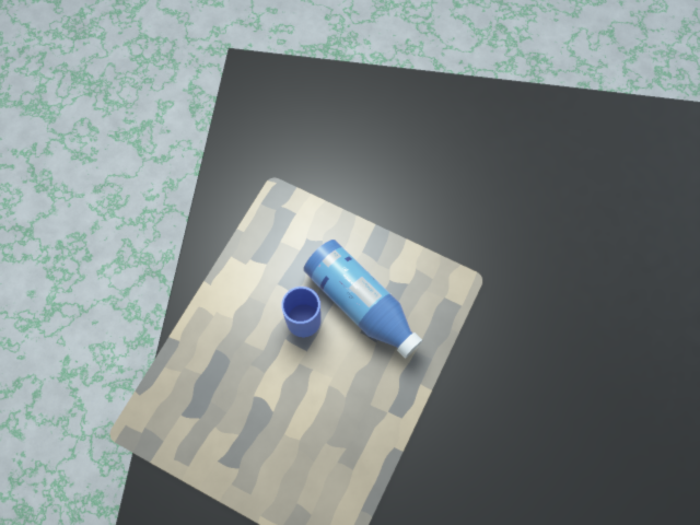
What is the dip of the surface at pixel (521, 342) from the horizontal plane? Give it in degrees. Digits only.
0

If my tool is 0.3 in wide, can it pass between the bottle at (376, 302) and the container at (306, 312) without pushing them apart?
yep

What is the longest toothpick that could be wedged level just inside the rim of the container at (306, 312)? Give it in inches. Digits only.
1.6

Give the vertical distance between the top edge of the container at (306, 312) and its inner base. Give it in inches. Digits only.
2.4

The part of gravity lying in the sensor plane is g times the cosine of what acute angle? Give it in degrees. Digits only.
69

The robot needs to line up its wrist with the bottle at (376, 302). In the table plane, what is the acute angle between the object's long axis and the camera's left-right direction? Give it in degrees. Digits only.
46

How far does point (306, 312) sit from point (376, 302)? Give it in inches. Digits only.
3.9

